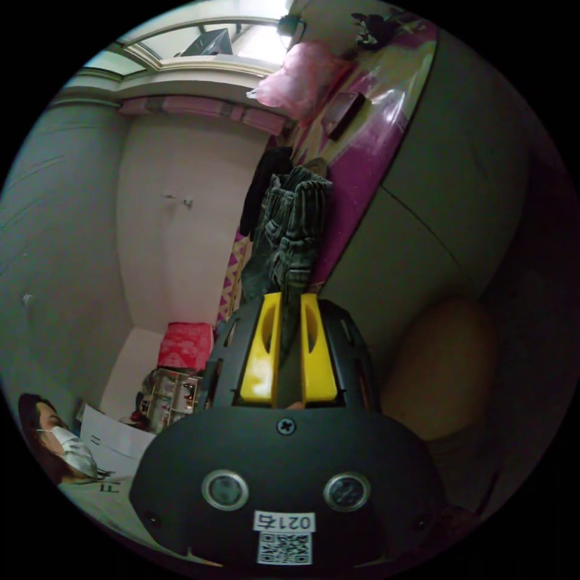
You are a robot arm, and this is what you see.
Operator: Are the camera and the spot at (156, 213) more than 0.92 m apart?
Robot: Yes
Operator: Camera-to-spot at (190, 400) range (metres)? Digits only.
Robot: 2.82
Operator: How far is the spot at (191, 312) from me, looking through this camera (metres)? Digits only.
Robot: 3.48
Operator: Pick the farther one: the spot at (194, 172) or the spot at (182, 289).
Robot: spot at (182, 289)
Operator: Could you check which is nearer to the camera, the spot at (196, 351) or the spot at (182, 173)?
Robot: spot at (182, 173)
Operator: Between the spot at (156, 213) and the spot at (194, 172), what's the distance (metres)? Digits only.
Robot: 0.95
